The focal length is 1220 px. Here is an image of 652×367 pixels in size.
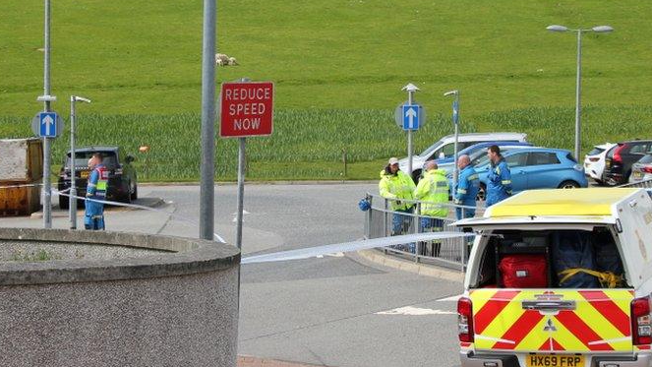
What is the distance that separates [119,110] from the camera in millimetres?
60377

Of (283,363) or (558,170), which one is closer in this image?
(283,363)

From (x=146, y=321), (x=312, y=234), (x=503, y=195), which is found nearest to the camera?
(x=146, y=321)

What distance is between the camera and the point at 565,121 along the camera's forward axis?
2200 inches

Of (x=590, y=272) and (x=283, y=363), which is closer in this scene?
(x=590, y=272)

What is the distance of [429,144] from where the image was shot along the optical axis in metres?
51.5

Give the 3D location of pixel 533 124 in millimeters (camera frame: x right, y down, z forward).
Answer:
(9443, -2686, 55583)

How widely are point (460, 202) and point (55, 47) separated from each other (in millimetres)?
57293

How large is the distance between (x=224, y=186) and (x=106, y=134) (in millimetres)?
13975

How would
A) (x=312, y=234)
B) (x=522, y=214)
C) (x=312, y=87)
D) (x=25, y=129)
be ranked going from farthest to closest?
1. (x=312, y=87)
2. (x=25, y=129)
3. (x=312, y=234)
4. (x=522, y=214)

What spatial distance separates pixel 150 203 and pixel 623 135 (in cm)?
2586

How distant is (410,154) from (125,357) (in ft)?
62.5

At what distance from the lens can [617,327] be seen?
1062 cm

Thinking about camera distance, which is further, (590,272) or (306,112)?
(306,112)

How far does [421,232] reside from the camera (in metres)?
21.4

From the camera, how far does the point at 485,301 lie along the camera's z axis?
1111 centimetres

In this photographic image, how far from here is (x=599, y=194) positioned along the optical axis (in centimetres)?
1213

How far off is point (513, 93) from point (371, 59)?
482 inches

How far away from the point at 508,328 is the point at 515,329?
2.6 inches

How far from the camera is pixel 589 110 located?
58.2 metres

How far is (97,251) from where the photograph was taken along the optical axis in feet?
34.5

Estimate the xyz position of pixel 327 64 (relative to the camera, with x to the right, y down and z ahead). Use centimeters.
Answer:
(12, -698, 7160)

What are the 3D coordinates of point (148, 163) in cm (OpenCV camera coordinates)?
(-688, -76, 4727)
